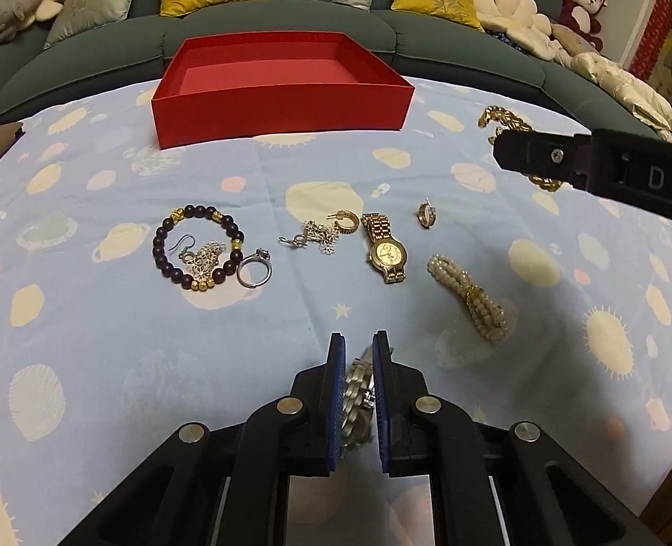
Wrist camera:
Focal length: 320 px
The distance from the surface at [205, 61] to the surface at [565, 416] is 0.557 metres.
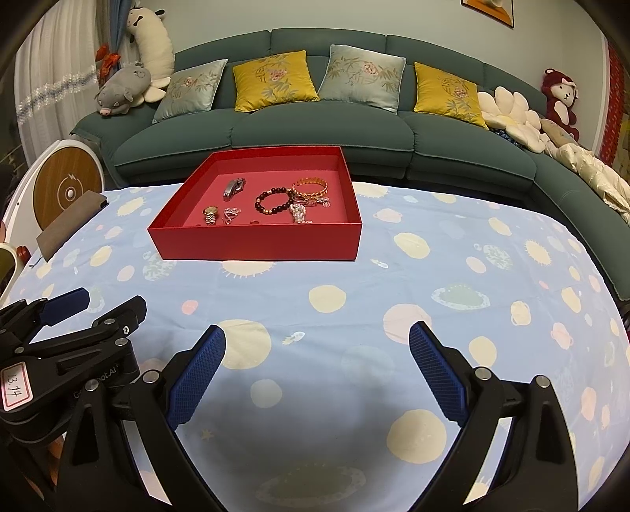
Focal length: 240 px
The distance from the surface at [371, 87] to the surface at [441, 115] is 0.378 metres.
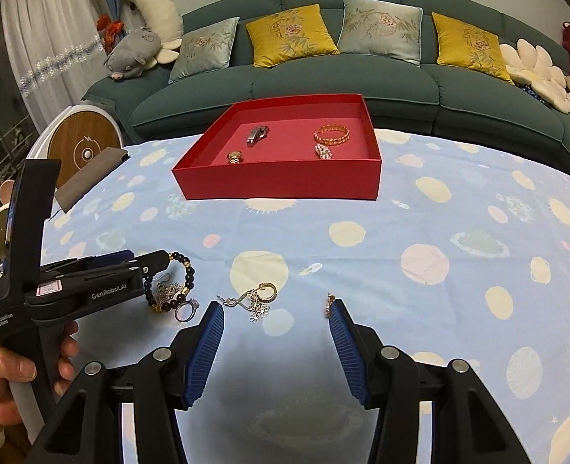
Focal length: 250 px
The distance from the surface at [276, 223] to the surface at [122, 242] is 0.205 metres.
